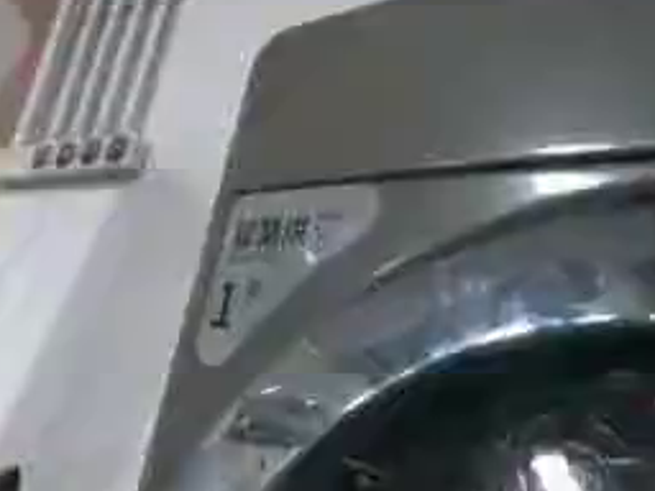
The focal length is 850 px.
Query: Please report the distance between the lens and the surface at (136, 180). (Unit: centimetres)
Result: About 201.4 centimetres
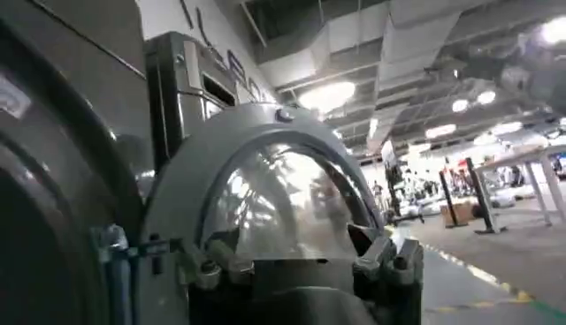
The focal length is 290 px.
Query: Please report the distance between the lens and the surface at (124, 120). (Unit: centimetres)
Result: About 35.5 centimetres
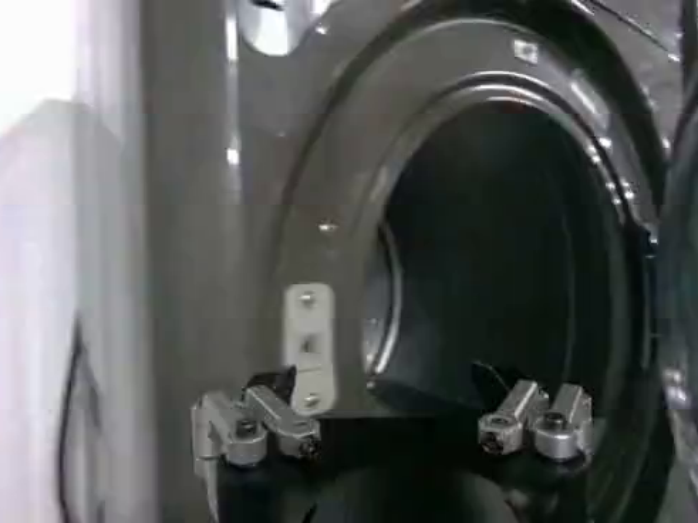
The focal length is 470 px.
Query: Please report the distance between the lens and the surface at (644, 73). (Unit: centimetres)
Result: About 49.8 centimetres
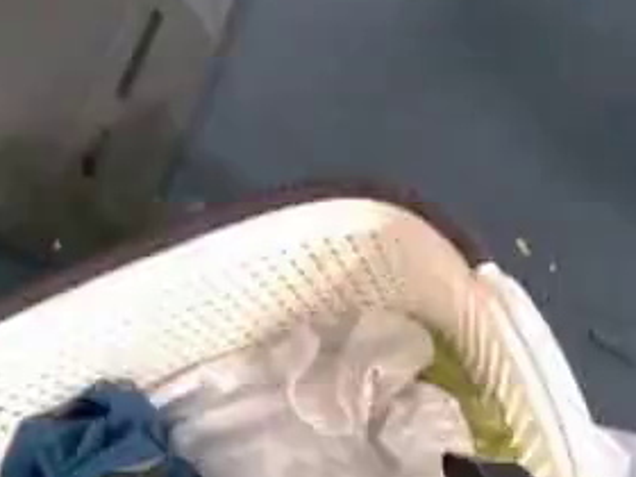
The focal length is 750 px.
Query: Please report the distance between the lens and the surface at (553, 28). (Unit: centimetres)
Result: About 55.9 centimetres
